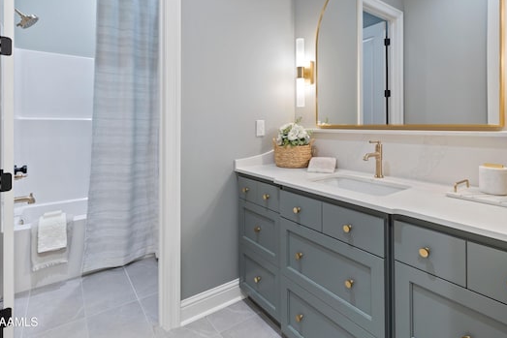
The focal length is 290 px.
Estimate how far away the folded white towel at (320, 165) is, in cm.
181.2
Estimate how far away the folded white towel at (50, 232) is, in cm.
204.3
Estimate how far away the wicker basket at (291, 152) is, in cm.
192.0
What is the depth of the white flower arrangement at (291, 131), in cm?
194.3
